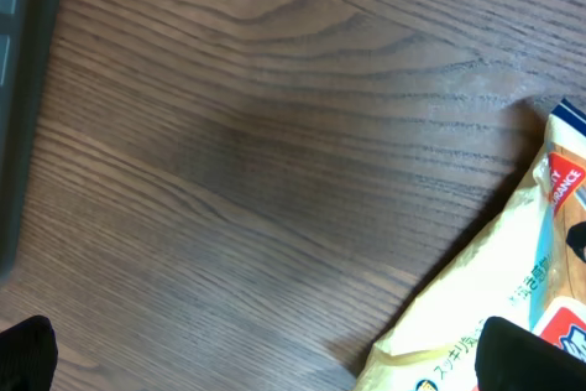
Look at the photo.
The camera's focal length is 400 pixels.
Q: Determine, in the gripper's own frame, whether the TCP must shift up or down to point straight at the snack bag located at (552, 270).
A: down
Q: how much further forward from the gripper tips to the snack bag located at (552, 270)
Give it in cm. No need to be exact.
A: 8
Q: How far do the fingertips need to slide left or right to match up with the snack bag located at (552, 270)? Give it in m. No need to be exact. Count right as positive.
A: +0.13
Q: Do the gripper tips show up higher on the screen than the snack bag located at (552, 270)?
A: no
